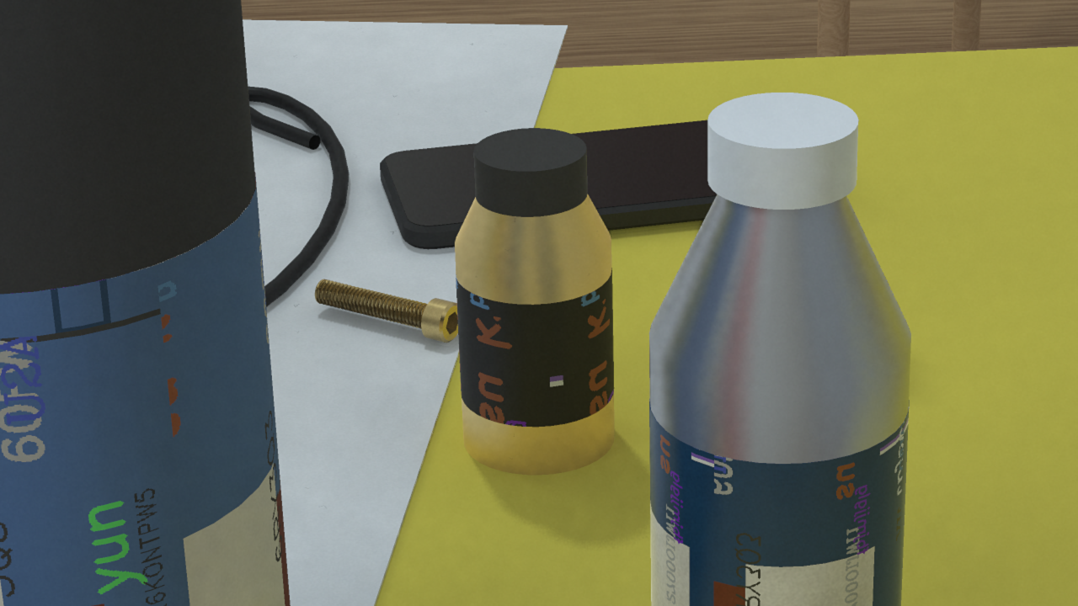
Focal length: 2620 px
Operator: Please compare point (718, 587) and the bolt located at (393, 308) and say which is nearer to the camera.
Robot: point (718, 587)
Operator: Please compare the bottle located at (535, 308) and point (146, 429) and say which is nearer to the camera.
Robot: point (146, 429)
Operator: Please compare point (648, 380) and point (258, 369) and say which is nearer to the camera.
Robot: point (258, 369)
Operator: Please compare point (908, 374) and point (500, 247) and say which is nearer to the camera.
Robot: point (908, 374)
Operator: What's the depth to point (237, 598), in mm?
Robot: 518
